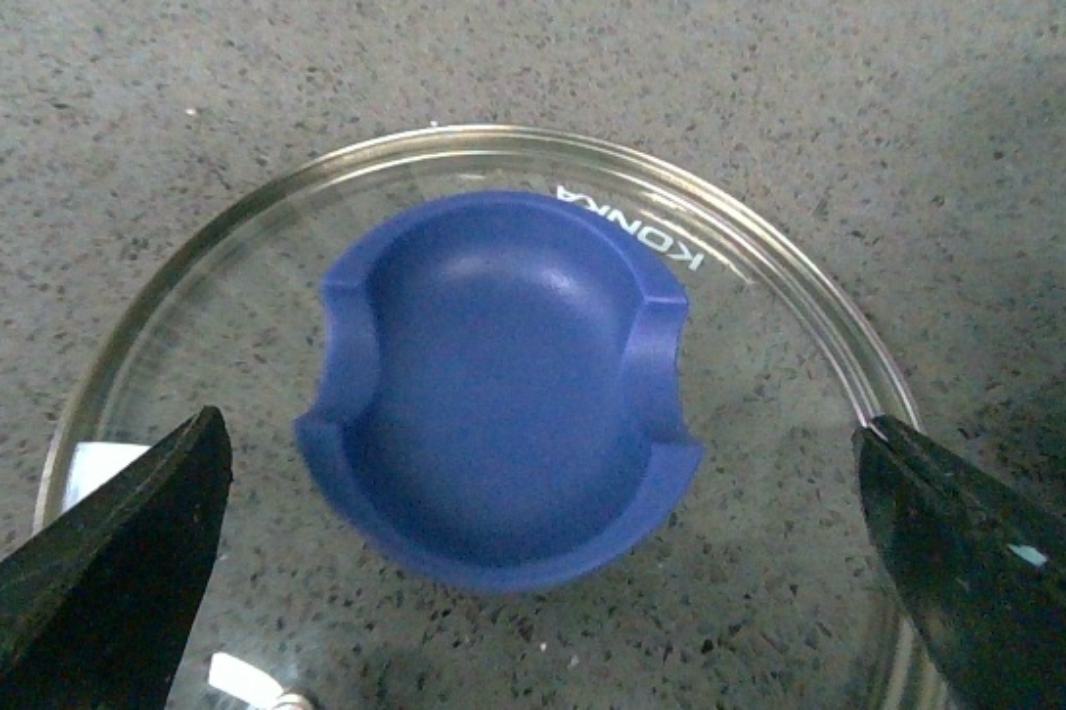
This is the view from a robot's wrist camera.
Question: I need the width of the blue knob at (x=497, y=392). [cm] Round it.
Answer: ~5 cm

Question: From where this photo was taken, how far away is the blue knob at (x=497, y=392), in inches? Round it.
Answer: ~4 in

